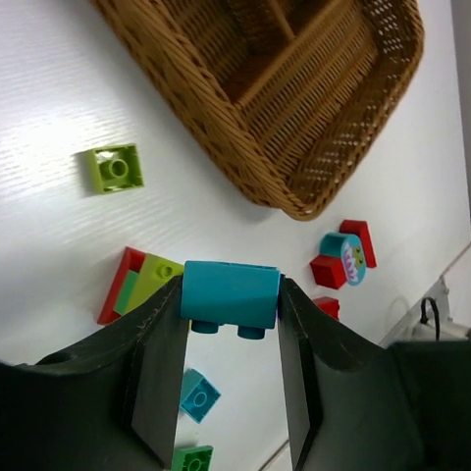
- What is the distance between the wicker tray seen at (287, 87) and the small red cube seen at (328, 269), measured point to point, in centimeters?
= 19.4
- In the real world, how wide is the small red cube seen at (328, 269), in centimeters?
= 3.5
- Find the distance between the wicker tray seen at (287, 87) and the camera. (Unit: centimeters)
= 38.0
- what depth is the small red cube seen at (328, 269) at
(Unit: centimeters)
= 42.1
